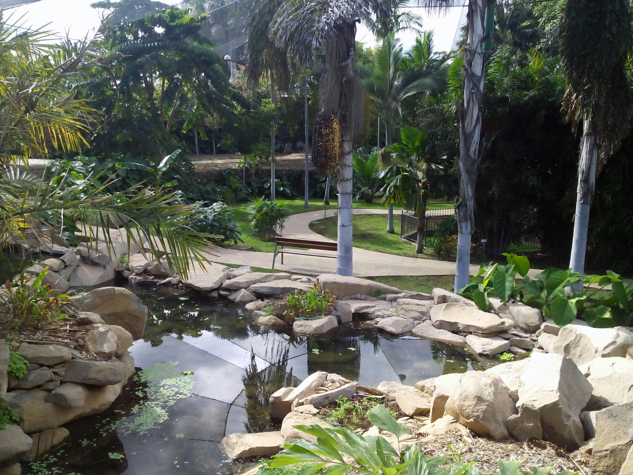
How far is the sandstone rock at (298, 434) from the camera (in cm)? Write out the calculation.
Endpoints: (281, 426), (331, 427)
Actual size ≈ 40.3 cm
Size in the image = √((331 - 281)² + (427 - 426)²) = 50 px
Focal length ≈ 480 px
Depth = focal length · actual size / size in the image = 480 · 40.3 / 50 = 386.9 cm
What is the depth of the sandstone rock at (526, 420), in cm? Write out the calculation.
Endpoints: (524, 403), (524, 441)
Actual size ≈ 25.8 cm
Size in the image = 441 - 403 = 38 px
Depth = focal length · actual size / size in the image = 480 · 25.8 / 38 = 325.9 cm
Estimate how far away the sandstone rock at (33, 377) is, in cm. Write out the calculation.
Endpoints: (8, 386), (52, 372)
Actual size ≈ 41.4 cm
Size in the image = √((52 - 8)² + (386 - 372)²) = 46 px
Depth = focal length · actual size / size in the image = 480 · 41.4 / 46 = 432.0 cm
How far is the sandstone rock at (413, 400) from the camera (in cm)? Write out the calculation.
Endpoints: (395, 399), (431, 399)
Actual size ≈ 31.9 cm
Size in the image = 431 - 395 = 36 px
Depth = focal length · actual size / size in the image = 480 · 31.9 / 36 = 425.3 cm
